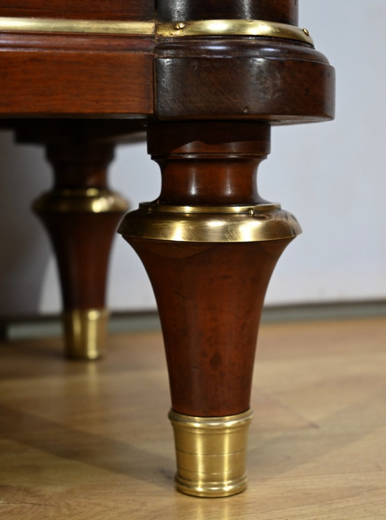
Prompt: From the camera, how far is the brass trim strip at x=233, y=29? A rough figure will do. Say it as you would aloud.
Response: Fifty-one centimetres.

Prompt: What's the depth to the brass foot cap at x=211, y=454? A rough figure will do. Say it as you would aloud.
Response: Fifty-six centimetres.

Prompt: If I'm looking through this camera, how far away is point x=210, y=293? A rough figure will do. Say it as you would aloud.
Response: Fifty-four centimetres.

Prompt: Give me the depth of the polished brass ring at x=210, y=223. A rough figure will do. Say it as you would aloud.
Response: Fifty-three centimetres.

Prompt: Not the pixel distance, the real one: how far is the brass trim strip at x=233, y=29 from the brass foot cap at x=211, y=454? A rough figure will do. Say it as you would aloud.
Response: Twenty centimetres.

